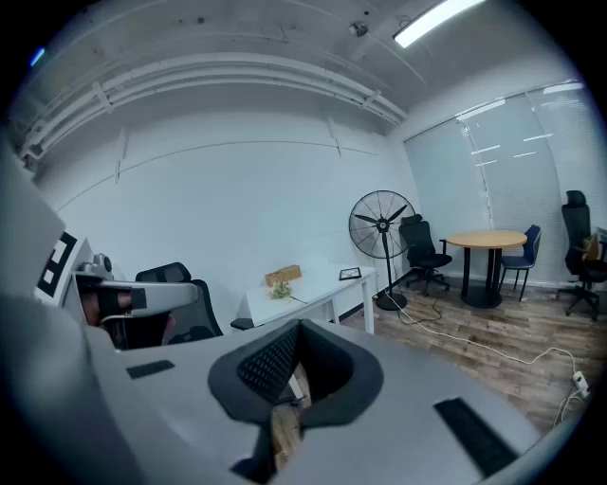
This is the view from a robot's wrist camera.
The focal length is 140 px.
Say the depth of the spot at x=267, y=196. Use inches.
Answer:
Approximately 48.5 in.
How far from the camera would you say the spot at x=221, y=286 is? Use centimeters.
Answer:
Approximately 106.7 cm.
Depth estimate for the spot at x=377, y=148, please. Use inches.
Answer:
Approximately 74.9 in.
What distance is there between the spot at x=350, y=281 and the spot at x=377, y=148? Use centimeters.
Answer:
Approximately 230.0 cm.
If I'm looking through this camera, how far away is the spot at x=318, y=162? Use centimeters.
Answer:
Approximately 144.6 cm.
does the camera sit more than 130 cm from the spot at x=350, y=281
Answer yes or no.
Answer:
No.
